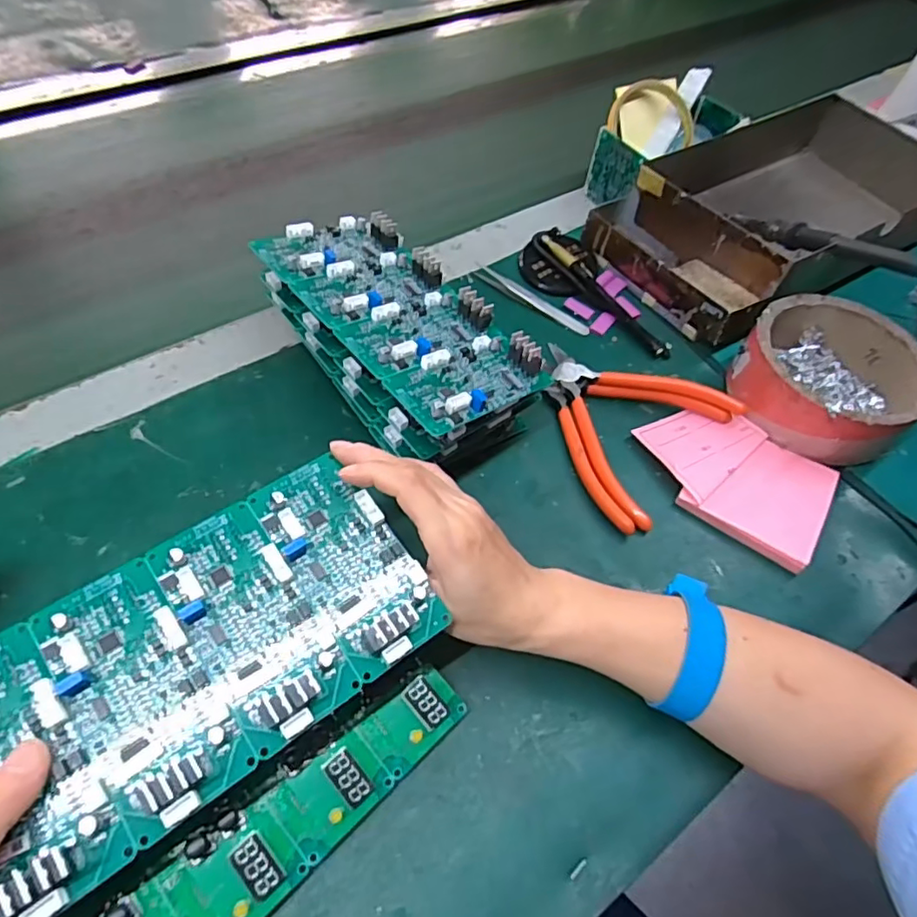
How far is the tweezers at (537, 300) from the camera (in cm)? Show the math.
Opposite edges: (477, 269), (589, 332)
Real size parallel to the image plane ≈ 10.8 cm
Apparent size = √((589 - 477)² + (332 - 269)²) = 129 px
Focal length ≈ 600 px
Distance from the camera = focal length × real size / apparent size = 600 × 10.8 / 129 = 50.2 cm
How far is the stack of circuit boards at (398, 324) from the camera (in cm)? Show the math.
Opposite edges: (255, 241), (492, 444)
Real size parallel to the image plane ≈ 21.5 cm
Apparent size = √((492 - 255)² + (444 - 241)²) = 312 px
Distance from the camera = focal length × real size / apparent size = 600 × 21.5 / 312 = 41.3 cm
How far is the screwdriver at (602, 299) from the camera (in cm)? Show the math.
Opposite edges: (538, 232), (669, 357)
Real size parallel to the image plane ≈ 15.1 cm
Apparent size = √((669 - 538)² + (357 - 232)²) = 181 px
Distance from the camera = focal length × real size / apparent size = 600 × 15.1 / 181 = 50.1 cm
